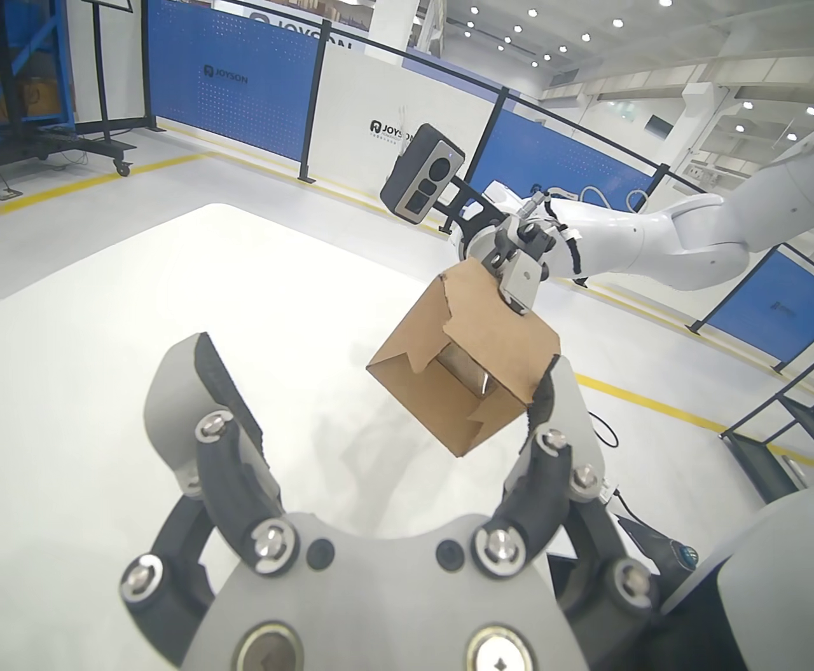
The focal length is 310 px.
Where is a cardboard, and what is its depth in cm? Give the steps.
Location: (456, 392)
Opposite edges: (414, 415), (511, 310)
Size in the image = √((511 − 414)² + (415 − 310)²) = 143 px
Physical size ≈ 8.5 cm
Depth = focal length × physical size / size in the image = 310 × 8.5 / 143 = 18.4 cm
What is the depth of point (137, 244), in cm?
40.9
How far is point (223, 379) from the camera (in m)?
0.090
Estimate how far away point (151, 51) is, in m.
2.286
